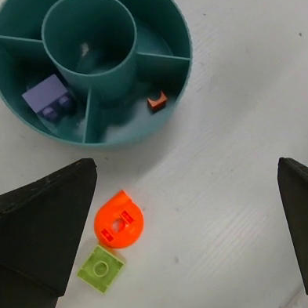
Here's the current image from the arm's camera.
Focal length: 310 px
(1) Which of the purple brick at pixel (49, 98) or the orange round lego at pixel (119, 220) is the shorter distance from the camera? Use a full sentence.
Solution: For the purple brick at pixel (49, 98) versus the orange round lego at pixel (119, 220), closer to the camera is the purple brick.
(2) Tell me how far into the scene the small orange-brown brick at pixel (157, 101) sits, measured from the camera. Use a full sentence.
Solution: Looking through the camera, the small orange-brown brick at pixel (157, 101) is about 28.3 cm away.
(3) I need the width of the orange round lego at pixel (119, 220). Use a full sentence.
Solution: The physical width of the orange round lego at pixel (119, 220) comes out to 4.8 cm.
